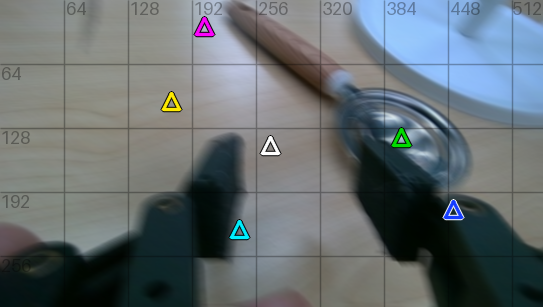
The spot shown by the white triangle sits 6.0 in from the camera.
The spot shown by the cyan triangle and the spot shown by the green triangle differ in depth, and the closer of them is the spot shown by the cyan triangle.
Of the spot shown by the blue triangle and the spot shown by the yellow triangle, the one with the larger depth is the spot shown by the yellow triangle.
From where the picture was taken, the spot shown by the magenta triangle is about 8.5 in away.
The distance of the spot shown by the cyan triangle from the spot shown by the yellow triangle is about 3.5 in.
